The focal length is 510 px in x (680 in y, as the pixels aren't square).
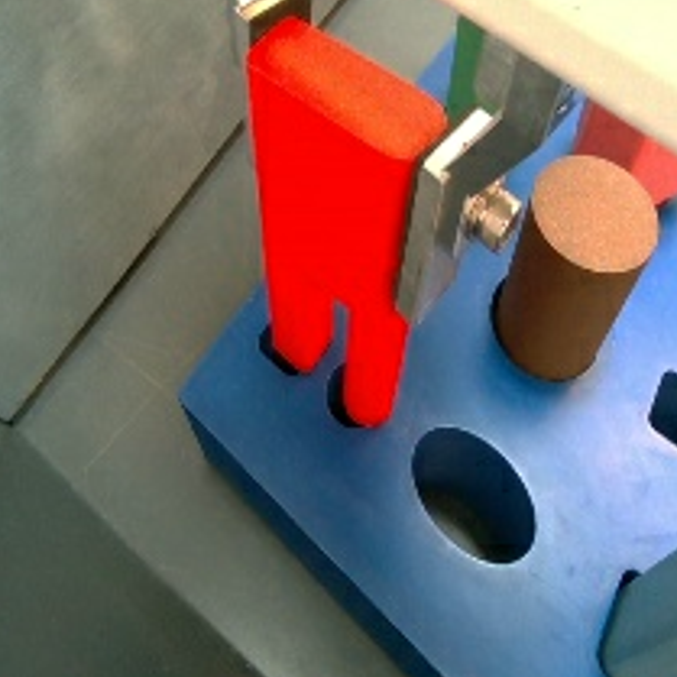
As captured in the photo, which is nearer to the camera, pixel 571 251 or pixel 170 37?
pixel 571 251

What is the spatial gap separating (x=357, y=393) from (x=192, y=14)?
0.794 feet

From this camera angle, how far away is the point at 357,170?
11.7cm

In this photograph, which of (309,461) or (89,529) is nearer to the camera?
(309,461)

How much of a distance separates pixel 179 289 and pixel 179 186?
0.054 m

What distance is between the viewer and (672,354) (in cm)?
20.6

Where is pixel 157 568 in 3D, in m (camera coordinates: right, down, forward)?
(-0.081, 0.077, 0.225)

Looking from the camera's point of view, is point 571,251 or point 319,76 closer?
point 319,76

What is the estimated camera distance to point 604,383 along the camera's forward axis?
0.202 m

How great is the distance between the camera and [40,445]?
0.251 metres

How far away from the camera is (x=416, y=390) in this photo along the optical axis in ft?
0.664

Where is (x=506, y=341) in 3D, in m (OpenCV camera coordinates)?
(0.068, 0.001, 0.208)

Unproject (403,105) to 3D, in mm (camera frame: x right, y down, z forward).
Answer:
(15, -41, 117)

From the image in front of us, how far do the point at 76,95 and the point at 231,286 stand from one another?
118 mm

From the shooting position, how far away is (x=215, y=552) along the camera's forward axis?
0.746ft

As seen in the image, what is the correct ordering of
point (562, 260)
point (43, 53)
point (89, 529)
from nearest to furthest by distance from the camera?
point (562, 260) → point (89, 529) → point (43, 53)

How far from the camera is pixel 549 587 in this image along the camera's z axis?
0.564 feet

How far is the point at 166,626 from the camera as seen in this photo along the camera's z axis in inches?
7.48

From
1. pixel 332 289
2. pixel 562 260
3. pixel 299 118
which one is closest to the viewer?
pixel 299 118

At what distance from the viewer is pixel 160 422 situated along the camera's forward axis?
254 mm

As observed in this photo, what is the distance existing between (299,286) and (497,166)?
0.076m

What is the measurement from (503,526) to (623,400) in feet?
0.193
